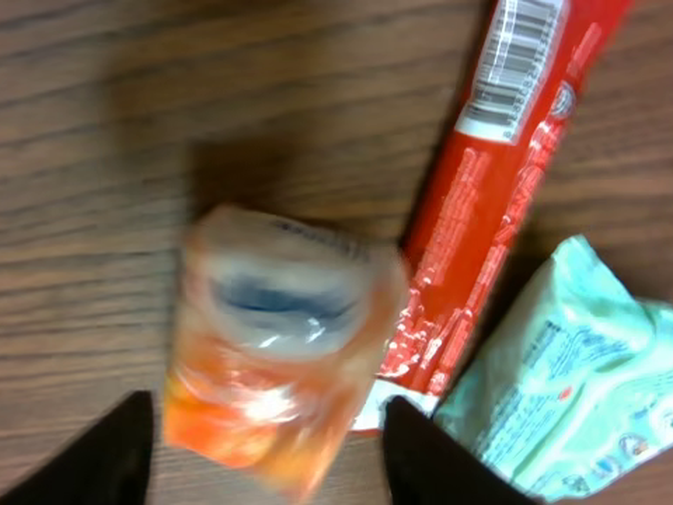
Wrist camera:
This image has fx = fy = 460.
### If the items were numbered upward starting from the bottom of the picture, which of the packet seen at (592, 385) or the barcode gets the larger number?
The barcode

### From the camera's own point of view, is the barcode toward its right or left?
Right

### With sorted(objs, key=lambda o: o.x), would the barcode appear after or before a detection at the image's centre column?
After

